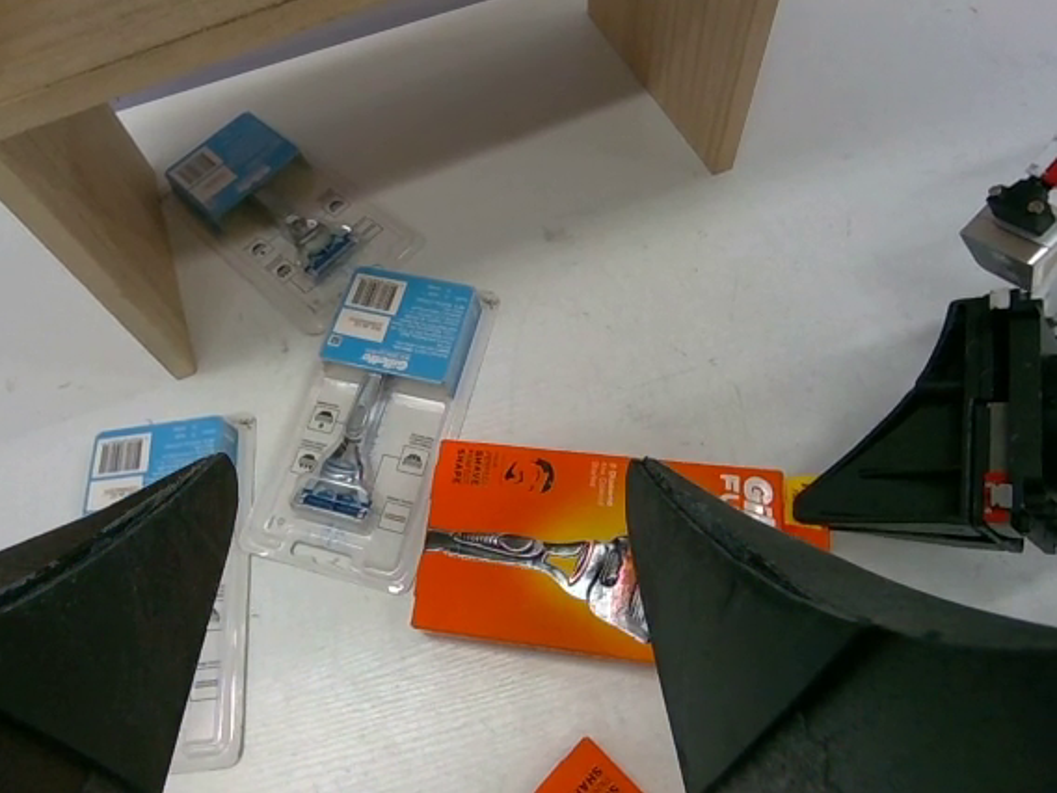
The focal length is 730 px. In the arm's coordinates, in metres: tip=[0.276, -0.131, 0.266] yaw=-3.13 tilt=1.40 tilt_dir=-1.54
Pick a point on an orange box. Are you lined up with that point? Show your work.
Orange box: at (587, 790)
Spot straight below the gripper: (510, 666)
Error right in the image: about 0.033 m
Error up in the image: about -0.055 m
Image right, in the arm's axes = (cos(yaw), sin(yaw)) = (cos(-3.13), sin(-3.13)) = (-1.000, -0.012)
Image up, in the arm's axes = (-sin(yaw), cos(yaw)) = (0.012, -1.000)
Move = error right * image right + error up * image up = 0.033 * (-1.000, -0.012) + (-0.055) * (0.012, -1.000) = (-0.034, 0.055) m
Goal = tip + move = (0.276, -0.131) + (-0.034, 0.055) = (0.242, -0.076) m
Length of the move = sqrt((-0.034)^2 + 0.055^2) = 0.065 m
Lined up (within 0.02 m)? 0.065 >= 0.02, so no
